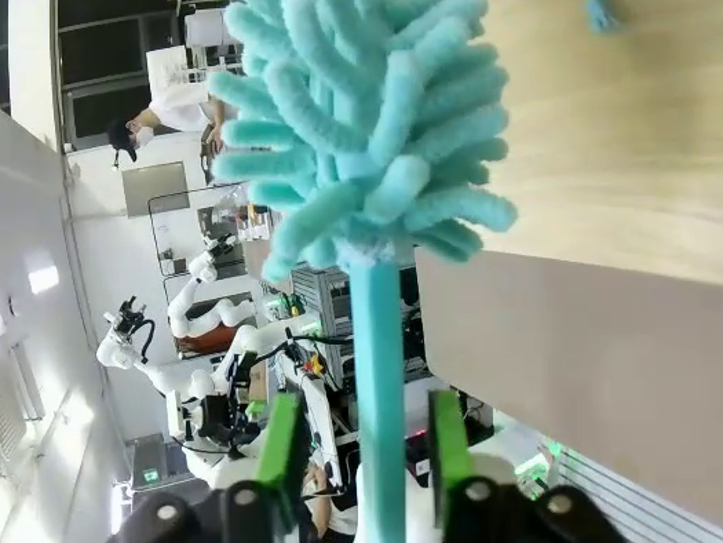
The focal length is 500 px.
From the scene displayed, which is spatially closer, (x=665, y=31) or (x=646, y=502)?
(x=665, y=31)

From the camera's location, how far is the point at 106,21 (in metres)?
4.714

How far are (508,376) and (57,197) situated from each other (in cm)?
591.3

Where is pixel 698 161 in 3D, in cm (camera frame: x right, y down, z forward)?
(13.4, -4.5, 16.4)

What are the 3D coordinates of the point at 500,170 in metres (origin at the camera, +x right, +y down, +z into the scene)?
(0.082, -0.060, 0.283)

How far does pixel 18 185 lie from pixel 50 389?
6.091ft

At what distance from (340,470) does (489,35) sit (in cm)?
261.4

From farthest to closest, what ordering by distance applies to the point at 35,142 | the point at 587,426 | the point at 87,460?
the point at 35,142 → the point at 87,460 → the point at 587,426

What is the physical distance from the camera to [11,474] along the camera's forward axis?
2256 mm

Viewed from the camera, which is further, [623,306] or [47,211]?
[47,211]

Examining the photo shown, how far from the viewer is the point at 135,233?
5.757m

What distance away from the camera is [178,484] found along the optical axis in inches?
208.08

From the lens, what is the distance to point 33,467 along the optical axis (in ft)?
8.595

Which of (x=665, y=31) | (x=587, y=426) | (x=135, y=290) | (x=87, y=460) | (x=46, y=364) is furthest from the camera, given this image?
(x=135, y=290)

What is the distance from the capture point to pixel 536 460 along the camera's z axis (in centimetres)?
97.9

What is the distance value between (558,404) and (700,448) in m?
0.275

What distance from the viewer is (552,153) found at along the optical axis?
24.2 centimetres

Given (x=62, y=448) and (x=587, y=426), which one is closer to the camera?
(x=587, y=426)

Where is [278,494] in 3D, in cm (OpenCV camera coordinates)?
(-1.9, 5.1, 10.6)

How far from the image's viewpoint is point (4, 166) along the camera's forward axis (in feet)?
11.281

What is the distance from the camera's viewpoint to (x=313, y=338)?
234.9 centimetres

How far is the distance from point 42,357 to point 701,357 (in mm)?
4397

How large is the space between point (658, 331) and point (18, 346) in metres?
3.706
